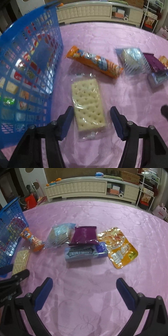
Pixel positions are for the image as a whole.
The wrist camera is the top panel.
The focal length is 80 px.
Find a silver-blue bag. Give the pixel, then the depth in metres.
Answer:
[132, 62], 0.120 metres

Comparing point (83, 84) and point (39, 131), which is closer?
point (39, 131)

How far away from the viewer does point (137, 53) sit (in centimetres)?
12.1

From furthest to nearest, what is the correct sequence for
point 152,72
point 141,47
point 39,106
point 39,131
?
1. point 141,47
2. point 152,72
3. point 39,106
4. point 39,131

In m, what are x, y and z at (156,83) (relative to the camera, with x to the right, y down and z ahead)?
(0.135, -0.003, 0.101)

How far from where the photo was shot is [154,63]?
0.112 m

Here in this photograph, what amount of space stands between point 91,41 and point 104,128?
0.619ft

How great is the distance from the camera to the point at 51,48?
11.1cm

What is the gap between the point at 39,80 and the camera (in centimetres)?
8.8

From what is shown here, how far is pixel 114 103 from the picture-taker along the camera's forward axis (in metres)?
0.112

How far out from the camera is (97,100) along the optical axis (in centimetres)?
10.3

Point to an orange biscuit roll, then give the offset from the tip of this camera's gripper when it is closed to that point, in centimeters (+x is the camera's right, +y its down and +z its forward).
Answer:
(93, 64), offset (0.4, -7.0, -0.7)

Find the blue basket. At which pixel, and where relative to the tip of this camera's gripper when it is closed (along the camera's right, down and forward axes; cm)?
[25,64], offset (-6.7, -5.8, -7.1)

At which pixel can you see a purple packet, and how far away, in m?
(154, 62), 0.116 m

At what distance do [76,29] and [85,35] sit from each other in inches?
2.52

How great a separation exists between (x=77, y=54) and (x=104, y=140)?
0.459 ft

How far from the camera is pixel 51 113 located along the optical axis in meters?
0.118

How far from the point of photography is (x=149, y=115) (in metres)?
0.092

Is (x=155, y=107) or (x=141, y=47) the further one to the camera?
(x=141, y=47)

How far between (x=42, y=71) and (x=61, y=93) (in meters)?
0.051

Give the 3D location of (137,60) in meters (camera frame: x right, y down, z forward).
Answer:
(0.099, -0.046, 0.117)
